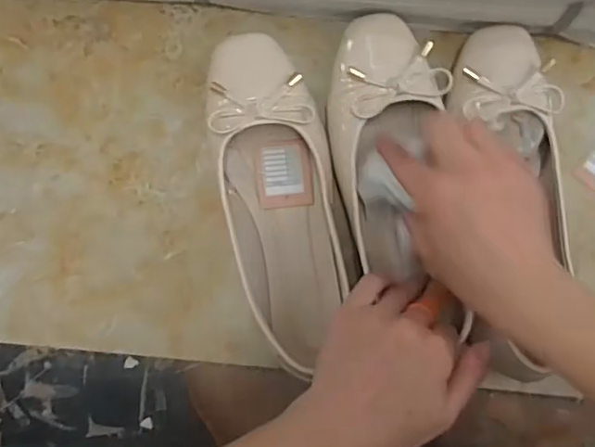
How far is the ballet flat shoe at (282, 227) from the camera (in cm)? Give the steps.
Edge pixels: (227, 37), (310, 378)
True size across the view ≈ 25.4 cm
Size in the image = √((310 - 227)² + (378 - 37)²) = 351 px
Focal length ≈ 580 px
Distance from the camera = focal length × true size / size in the image = 580 × 25.4 / 351 = 42.0 cm
